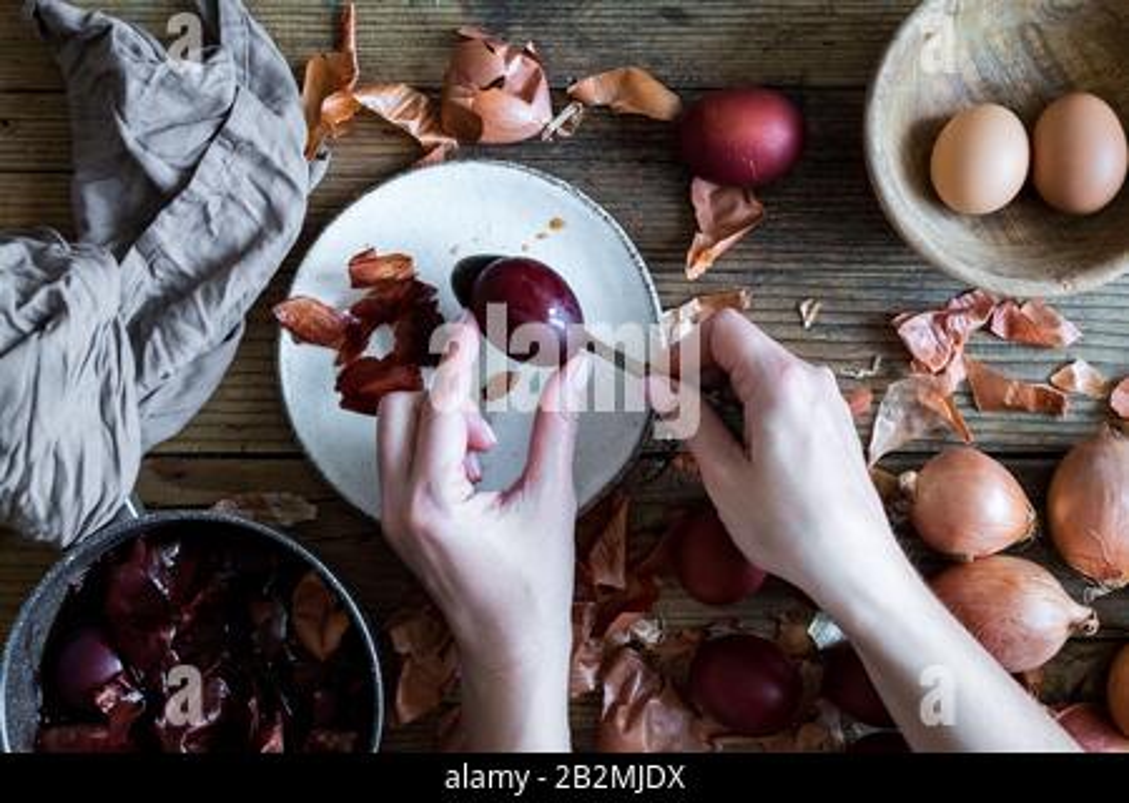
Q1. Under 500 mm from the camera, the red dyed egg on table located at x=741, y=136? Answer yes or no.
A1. No

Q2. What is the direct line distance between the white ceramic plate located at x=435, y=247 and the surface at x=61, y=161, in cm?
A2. ~18.9 cm

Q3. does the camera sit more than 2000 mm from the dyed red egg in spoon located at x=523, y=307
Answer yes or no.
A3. No

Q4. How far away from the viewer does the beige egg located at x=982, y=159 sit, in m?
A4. ~0.938 m

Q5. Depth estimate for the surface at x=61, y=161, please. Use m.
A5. ~1.012 m

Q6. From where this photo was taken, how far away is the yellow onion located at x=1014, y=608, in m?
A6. ~0.942 m

